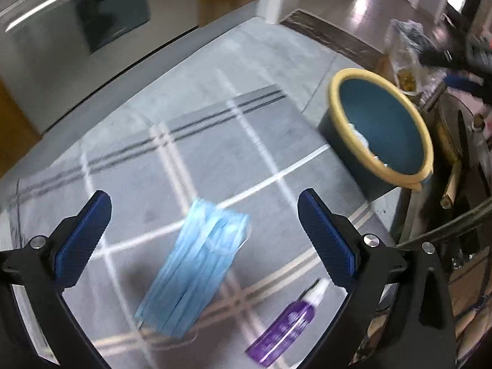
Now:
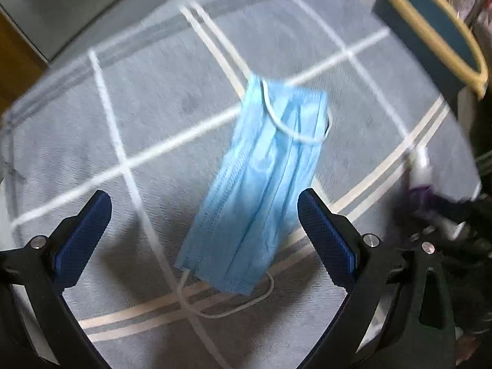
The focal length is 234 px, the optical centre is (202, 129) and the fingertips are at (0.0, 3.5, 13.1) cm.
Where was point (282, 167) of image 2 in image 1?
[205, 265]
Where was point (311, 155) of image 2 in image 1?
[226, 259]
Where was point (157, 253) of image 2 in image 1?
[123, 307]
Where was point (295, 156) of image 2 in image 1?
[215, 259]
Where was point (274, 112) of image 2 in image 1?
[206, 228]
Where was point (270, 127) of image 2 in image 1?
[201, 239]
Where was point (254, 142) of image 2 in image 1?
[189, 247]
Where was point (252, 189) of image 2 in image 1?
[185, 276]
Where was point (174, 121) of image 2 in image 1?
[139, 226]
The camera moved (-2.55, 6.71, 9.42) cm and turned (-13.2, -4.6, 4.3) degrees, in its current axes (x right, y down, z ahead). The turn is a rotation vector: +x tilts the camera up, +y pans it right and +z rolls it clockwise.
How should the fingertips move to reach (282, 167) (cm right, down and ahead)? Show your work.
In image 1: (205, 265)
Lens distortion: noticeable, but triangulation still works here
Without the rotation = (205, 265) rotated by (13.2, 4.6, -4.3) degrees = (230, 200)
Parallax in x = 230 - 282 = -52 px
Pixels from centre = 230 - 202 = 28 px
Depth = (focal length * move right - pixels from centre * move ahead) / parallax = (234 * (-2.55) - 28 * 9.42) / (-52) = (-596.7 - 263.76) / (-52) = -860.46 / (-52) = 16.5 cm
Right of the camera: about 6.0 cm
Down from the camera: about 2.8 cm
Offset = (right, down, depth) - fingertips = (6.0, 2.8, 16.5) - (0.0, 3.5, 13.1) = (6.0, -0.7, 3.4) cm
Between the fingers? no
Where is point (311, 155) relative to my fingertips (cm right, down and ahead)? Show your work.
In image 1: (226, 259)
Lens distortion: noticeable, but triangulation still works here
Without the rotation = (226, 259) rotated by (13.2, 4.6, -4.3) degrees = (249, 194)
Parallax in x = 249 - 311 = -62 px
Pixels from centre = 249 - 202 = 47 px
Depth = (focal length * move right - pixels from centre * move ahead) / parallax = (234 * (-2.55) - 47 * 9.42) / (-62) = (-596.7 - 442.74) / (-62) = -1039.44 / (-62) = 16.8 cm
Right of the camera: about 8.5 cm
Down from the camera: about 2.0 cm
Offset = (right, down, depth) - fingertips = (8.5, 2.0, 16.8) - (0.0, 3.5, 13.1) = (8.5, -1.5, 3.7) cm
Between the fingers? no
